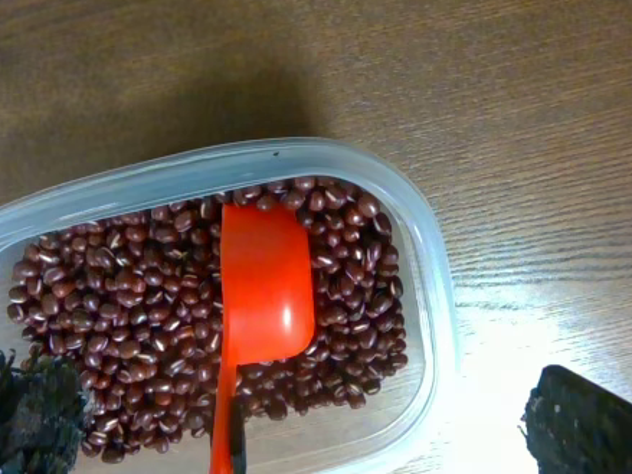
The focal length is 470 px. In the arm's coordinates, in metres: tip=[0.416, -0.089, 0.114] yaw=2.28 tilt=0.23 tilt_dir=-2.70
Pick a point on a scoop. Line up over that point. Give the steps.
Scoop: pixel (267, 287)
Going straight down, the gripper lands at: (302, 285)
Offset right in the picture ≈ -0.011 m
Offset up in the picture ≈ 0.001 m
Picture right, in the arm's axes = (cos(yaw), sin(yaw)) = (cos(2.28), sin(2.28)) = (-0.651, 0.759)
Picture up, in the arm's axes = (-sin(yaw), cos(yaw)) = (-0.759, -0.651)
Move = offset right · picture right + offset up · picture up = -0.011 · (-0.651, 0.759) + 0.001 · (-0.759, -0.651) = (0.006, -0.009) m
Target = tip + move = (0.416, -0.089) + (0.006, -0.009) = (0.422, -0.098) m
Distance to move = √(0.006² + (-0.009)²) = 0.011 m
Lined up before the move (within 0.02 m)? 0.011 < 0.02, so yes
